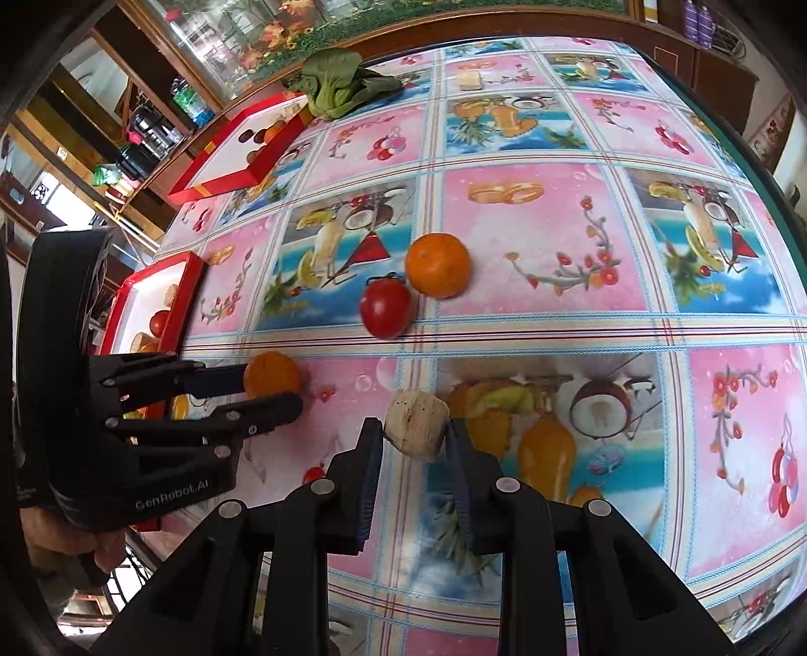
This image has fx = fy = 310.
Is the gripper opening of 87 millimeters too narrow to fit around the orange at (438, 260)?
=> No.
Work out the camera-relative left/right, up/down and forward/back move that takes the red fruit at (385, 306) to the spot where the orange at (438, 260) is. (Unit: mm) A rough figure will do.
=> Right by 27 millimeters, up by 24 millimeters, back by 1 millimeter.
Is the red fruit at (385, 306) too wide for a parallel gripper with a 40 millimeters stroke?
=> No.
